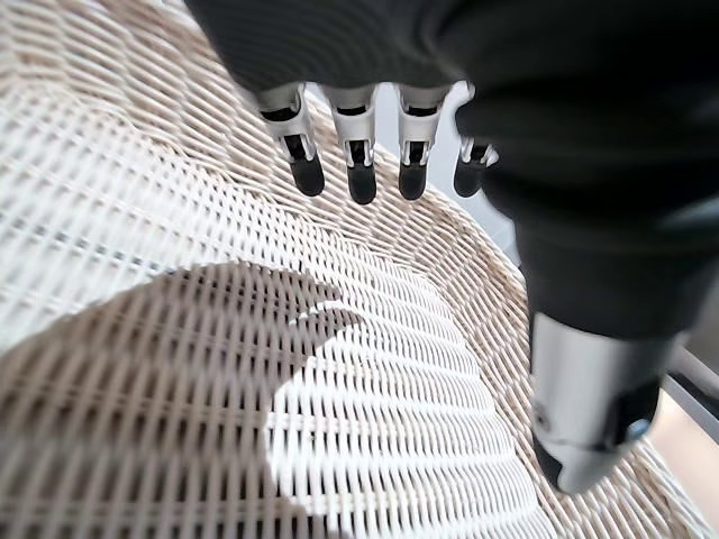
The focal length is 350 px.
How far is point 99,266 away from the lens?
0.418 feet

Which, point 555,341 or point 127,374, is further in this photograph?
point 127,374

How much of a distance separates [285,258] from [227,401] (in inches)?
3.83

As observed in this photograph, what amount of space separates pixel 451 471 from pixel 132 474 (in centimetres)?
13.6

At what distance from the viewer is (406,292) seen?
0.271 m

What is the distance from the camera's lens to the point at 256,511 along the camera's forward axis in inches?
4.22

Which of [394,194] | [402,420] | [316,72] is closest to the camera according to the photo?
[316,72]

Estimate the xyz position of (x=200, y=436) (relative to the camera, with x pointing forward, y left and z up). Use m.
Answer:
(0.111, 0.053, -0.046)

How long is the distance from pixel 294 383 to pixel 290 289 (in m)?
0.057

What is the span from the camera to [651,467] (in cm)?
18.0

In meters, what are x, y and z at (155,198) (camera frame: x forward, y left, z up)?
(0.167, 0.101, 0.044)

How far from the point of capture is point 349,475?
136mm

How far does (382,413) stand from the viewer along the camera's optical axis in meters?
0.169

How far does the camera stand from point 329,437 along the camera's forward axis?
14.1cm

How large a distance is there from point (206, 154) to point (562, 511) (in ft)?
0.932

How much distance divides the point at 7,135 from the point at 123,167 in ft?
0.132

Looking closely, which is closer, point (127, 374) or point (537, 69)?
point (537, 69)

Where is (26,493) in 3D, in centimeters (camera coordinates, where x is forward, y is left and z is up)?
(8.0, 7.9, -4.7)

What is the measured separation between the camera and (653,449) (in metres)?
0.188

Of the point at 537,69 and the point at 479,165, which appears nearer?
the point at 537,69

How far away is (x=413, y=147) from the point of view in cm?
14.0

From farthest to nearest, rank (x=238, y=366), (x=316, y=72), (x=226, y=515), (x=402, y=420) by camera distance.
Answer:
(x=402, y=420) → (x=238, y=366) → (x=226, y=515) → (x=316, y=72)

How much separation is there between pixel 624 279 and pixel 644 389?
25mm
